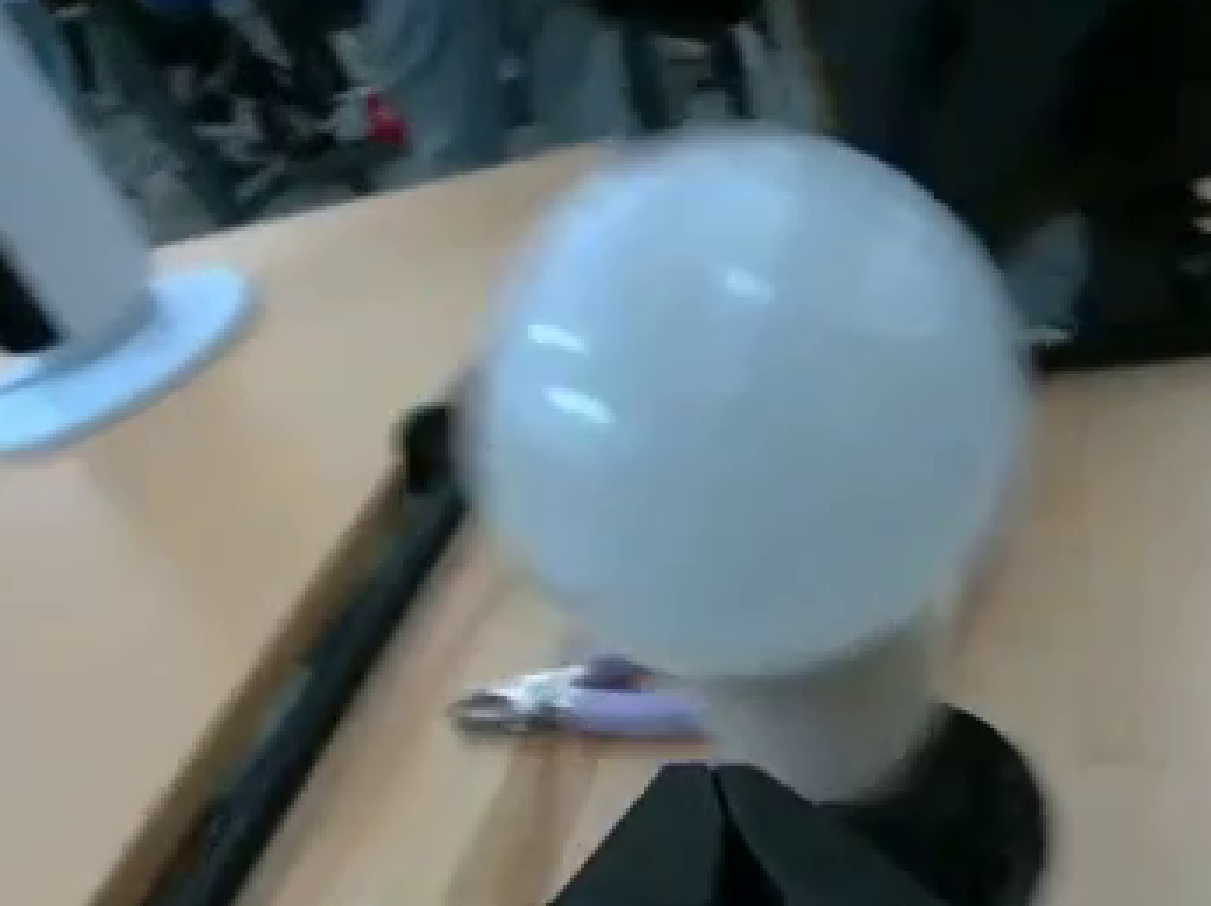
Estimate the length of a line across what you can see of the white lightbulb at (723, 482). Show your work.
Real size ≈ 5.7 cm
Endpoints: (657, 666), (844, 149)
Size in the image = √((844 − 657)² + (666 − 149)²) = 550 px
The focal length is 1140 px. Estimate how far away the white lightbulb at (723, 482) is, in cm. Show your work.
Depth = focal length × real size ÷ size in the image = 1140 × 5.7 ÷ 550 = 11.8 cm
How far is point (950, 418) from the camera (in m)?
0.111
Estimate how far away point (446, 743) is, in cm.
52.5
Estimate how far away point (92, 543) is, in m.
0.800
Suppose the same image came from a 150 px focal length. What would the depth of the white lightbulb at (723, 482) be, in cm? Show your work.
Depth = focal length × real size ÷ size in the image = 150 × 5.7 ÷ 550 = 1.6 cm
